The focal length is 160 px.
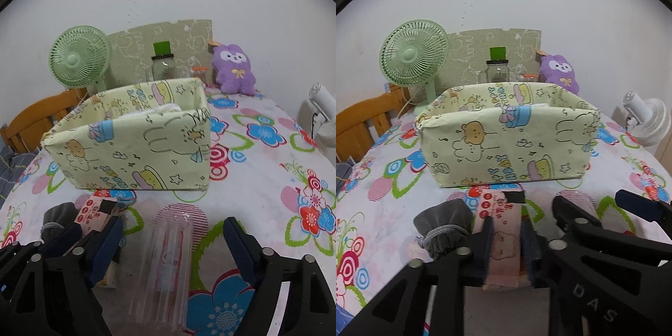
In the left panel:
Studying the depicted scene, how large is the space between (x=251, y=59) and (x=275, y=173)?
55.4 centimetres

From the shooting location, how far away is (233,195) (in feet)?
0.558

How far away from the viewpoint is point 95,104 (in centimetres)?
25.3

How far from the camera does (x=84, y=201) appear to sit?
19.8 centimetres

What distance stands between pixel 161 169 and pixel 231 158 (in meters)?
0.114

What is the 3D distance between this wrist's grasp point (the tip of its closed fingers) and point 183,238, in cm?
3.1

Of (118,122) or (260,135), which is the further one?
(260,135)

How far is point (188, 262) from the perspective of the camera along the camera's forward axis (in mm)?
123

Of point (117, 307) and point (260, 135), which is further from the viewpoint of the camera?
point (260, 135)

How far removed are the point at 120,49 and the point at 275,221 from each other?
0.709 meters

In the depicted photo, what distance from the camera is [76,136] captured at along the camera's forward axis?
138 mm

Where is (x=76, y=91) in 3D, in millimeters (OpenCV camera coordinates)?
(-405, -345, 560)

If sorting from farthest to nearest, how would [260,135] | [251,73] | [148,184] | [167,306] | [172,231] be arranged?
[251,73], [260,135], [148,184], [172,231], [167,306]

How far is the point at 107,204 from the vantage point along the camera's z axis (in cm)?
15.1

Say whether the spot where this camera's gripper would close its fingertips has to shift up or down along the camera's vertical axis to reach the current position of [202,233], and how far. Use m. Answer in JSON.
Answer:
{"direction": "down", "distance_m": 0.020}

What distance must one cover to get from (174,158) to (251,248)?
0.343 ft

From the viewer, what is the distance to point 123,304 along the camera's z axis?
98mm

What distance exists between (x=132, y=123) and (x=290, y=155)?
0.243 metres

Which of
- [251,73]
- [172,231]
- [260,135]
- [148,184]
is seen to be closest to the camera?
[172,231]

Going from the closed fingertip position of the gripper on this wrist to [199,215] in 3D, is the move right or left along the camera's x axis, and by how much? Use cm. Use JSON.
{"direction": "right", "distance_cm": 2.7}

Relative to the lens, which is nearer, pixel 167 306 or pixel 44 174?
pixel 167 306

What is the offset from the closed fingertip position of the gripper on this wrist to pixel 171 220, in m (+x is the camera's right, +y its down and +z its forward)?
(-0.002, 0.011, 0.034)

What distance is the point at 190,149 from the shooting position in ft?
0.464

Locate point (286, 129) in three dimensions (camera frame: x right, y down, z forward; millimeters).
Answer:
(249, -84, 260)

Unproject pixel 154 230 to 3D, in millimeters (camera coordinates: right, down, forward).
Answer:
(-15, 64, 154)

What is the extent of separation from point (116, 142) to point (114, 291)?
0.466 feet

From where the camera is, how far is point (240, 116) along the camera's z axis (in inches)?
12.55
